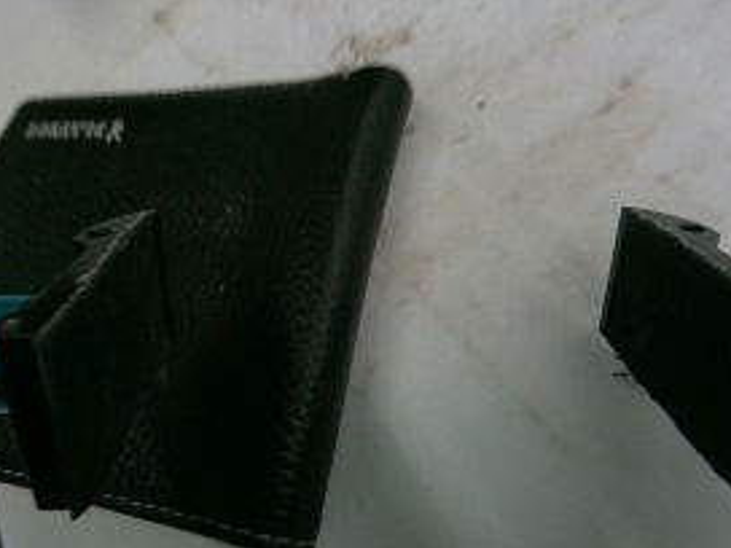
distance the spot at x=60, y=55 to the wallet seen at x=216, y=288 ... 5.6 inches
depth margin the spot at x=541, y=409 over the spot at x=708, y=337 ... 1.5 inches
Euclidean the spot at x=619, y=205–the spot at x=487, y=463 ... 2.2 inches
